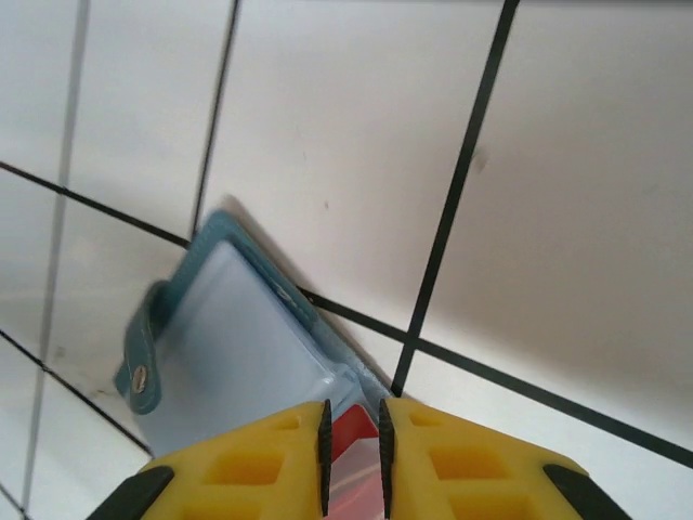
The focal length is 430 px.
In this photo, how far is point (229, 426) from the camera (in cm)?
16.9

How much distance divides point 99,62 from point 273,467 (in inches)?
8.29

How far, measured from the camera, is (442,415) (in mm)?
80

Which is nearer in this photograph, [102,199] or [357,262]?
[357,262]

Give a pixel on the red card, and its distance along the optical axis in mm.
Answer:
(349, 436), 132 mm

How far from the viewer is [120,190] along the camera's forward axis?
0.645ft

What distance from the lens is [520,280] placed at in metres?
0.115

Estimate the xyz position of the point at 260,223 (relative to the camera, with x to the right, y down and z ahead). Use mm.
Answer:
(-31, -15, 157)

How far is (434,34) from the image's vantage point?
122 millimetres

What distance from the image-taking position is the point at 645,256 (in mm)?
101

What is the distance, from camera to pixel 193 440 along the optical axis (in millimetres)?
179

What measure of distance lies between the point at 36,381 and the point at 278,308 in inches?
7.41

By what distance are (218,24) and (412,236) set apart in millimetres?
113

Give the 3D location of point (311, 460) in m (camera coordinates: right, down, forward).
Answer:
(-0.005, 0.030, 0.065)

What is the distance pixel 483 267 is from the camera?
119 millimetres

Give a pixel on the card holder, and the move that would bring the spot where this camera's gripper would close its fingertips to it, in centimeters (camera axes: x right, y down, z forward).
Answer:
(233, 347), offset (-4.6, -0.3, 7.2)

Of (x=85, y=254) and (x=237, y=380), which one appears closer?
(x=237, y=380)

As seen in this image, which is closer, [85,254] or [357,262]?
[357,262]

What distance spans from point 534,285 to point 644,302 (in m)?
0.025
